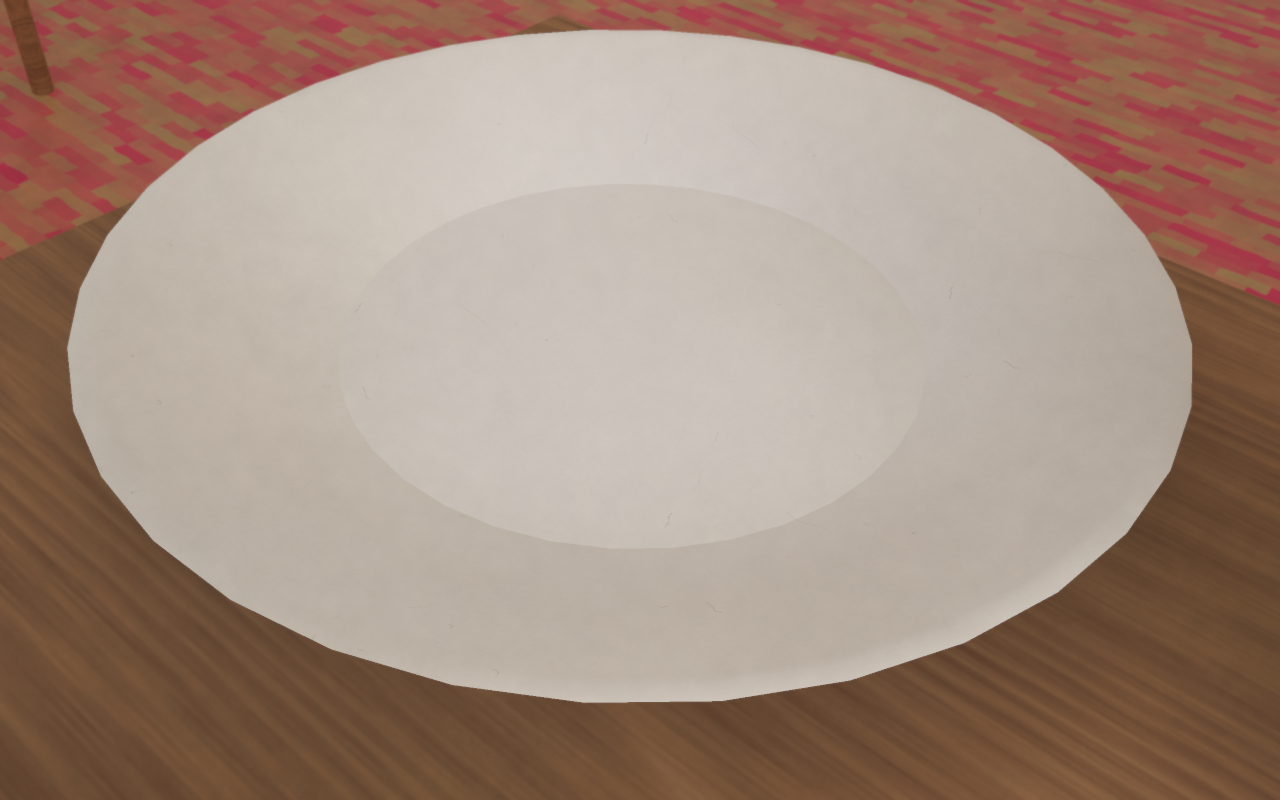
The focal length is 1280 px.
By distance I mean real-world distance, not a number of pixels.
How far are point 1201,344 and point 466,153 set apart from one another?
0.152 meters

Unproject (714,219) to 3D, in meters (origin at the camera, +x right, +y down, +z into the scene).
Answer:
(0.015, -0.037, 0.265)

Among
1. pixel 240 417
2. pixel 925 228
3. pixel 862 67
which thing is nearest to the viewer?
pixel 240 417

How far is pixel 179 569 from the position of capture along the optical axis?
0.195 metres

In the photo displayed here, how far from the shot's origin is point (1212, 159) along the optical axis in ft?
5.316

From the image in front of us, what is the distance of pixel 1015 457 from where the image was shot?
0.200 metres

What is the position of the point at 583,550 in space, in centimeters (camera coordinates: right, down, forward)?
(-0.9, 2.3, 19.3)

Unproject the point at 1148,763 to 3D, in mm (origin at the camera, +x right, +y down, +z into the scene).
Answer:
(68, 49, 172)

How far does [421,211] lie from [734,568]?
4.48 inches

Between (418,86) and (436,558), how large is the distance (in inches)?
5.19

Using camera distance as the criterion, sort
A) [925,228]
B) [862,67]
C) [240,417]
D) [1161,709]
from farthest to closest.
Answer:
1. [862,67]
2. [925,228]
3. [240,417]
4. [1161,709]

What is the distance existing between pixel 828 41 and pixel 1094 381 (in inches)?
68.53

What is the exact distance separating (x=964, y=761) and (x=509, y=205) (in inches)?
5.85

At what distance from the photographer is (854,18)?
75.63 inches

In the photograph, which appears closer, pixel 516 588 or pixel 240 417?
pixel 516 588

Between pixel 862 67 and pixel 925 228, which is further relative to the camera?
pixel 862 67

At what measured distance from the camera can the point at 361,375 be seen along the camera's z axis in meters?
0.225

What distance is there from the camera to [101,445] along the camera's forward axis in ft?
0.610

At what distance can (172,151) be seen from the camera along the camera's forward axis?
1588mm

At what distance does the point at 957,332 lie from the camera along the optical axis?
9.18 inches

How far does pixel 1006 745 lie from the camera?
17.4 cm
